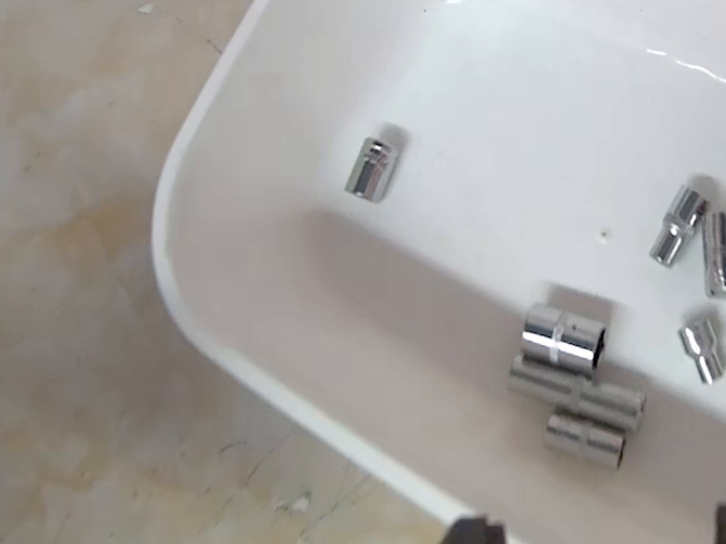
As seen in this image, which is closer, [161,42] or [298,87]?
[298,87]

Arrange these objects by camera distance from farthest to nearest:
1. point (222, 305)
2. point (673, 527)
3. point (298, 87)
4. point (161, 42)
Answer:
point (161, 42) → point (298, 87) → point (222, 305) → point (673, 527)

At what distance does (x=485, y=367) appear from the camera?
26.3 centimetres

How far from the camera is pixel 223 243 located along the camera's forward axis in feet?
0.89

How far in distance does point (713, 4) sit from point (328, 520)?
21.4 centimetres

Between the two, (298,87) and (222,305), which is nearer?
(222,305)

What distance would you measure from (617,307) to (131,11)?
27.1 cm

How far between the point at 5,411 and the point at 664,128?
11.32 inches

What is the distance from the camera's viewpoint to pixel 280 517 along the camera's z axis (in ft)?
0.97

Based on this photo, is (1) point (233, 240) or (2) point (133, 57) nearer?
(1) point (233, 240)

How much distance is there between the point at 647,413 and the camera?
232 millimetres

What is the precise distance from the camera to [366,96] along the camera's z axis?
0.30 metres

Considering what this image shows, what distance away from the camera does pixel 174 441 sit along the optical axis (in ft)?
1.06

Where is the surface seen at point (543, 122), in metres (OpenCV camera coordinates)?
(0.068, -0.052, 0.266)

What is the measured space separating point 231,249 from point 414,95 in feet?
0.29

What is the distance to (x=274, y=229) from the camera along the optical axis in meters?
0.29

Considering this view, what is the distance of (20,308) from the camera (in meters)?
0.38

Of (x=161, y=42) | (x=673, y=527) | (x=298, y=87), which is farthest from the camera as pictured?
(x=161, y=42)

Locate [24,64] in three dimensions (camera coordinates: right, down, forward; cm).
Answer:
(-15.4, -9.7, 40.8)

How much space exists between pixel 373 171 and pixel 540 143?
0.06 m

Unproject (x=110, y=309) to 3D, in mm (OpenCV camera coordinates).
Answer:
(-95, 11, 352)

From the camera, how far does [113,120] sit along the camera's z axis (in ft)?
1.23

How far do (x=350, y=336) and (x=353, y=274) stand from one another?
2.4 cm
